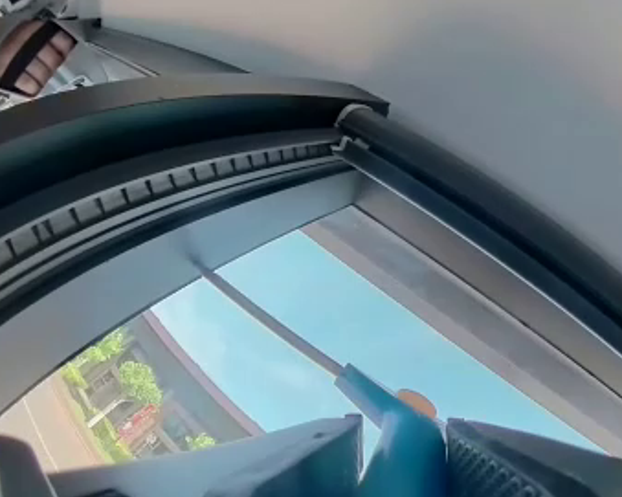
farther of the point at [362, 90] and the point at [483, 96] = point at [362, 90]
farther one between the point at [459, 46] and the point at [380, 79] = point at [380, 79]
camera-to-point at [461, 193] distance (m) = 0.176
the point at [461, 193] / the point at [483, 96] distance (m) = 0.124
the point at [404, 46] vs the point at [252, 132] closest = point at [252, 132]
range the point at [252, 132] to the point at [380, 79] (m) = 0.164
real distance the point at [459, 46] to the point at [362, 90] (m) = 0.113
